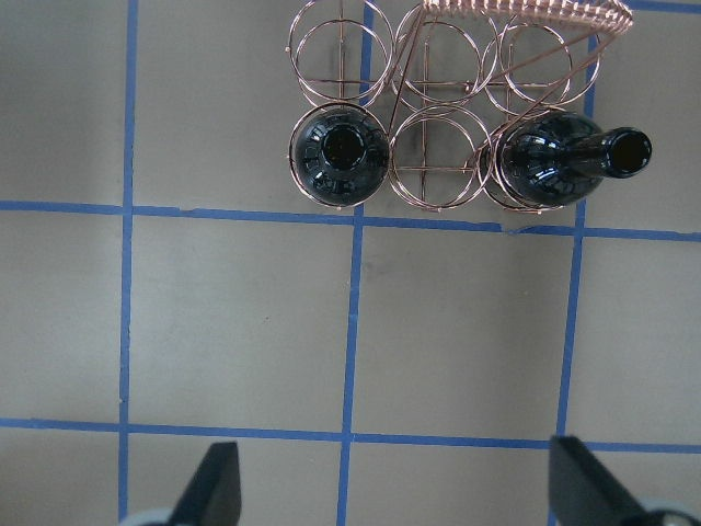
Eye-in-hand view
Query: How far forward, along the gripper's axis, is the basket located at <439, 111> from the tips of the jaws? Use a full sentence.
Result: The basket located at <439, 111> lies ahead of the gripper tips, along the gripper axis, by 390 mm.
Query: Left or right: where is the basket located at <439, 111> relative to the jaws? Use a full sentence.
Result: Aligning the TCP with the basket located at <439, 111> requires a shift to the right.
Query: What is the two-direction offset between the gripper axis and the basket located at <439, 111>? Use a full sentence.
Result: The gripper should go 78 mm to the right and 182 mm up.
